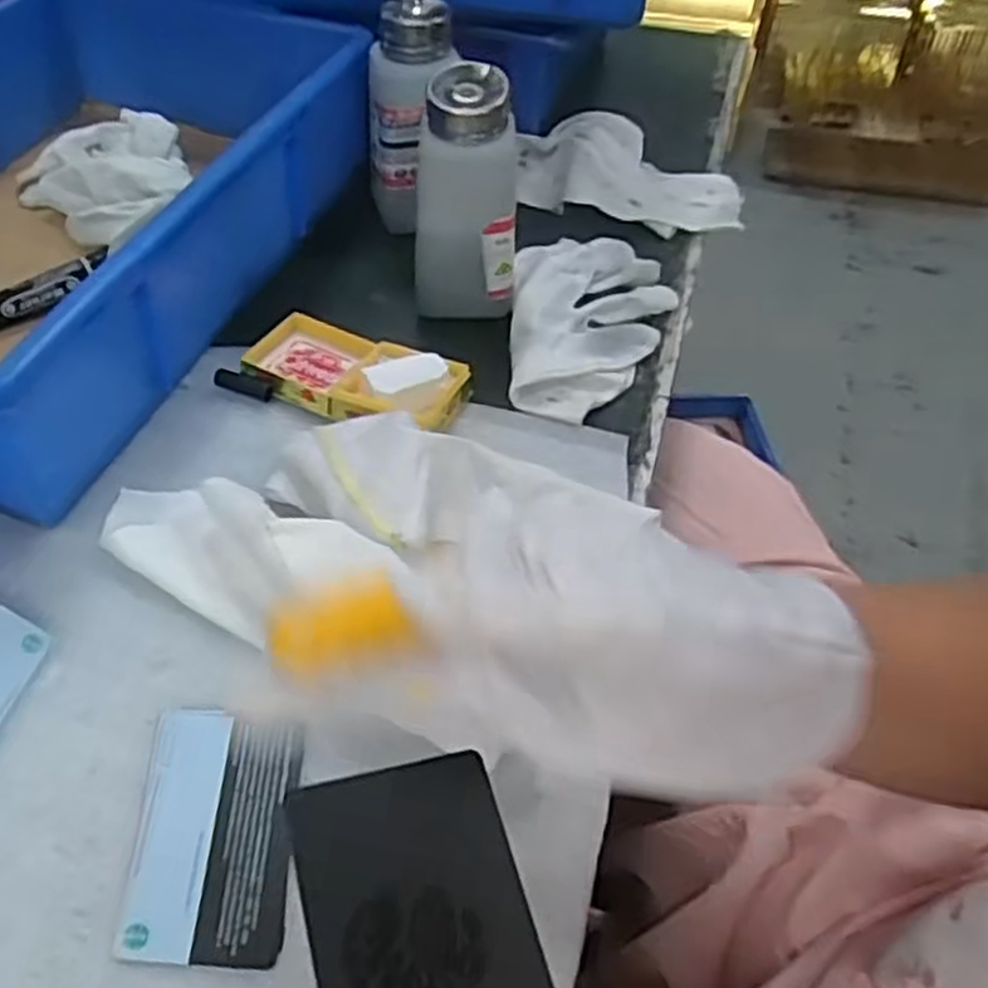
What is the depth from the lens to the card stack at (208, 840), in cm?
31.3
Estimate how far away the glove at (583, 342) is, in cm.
48.7
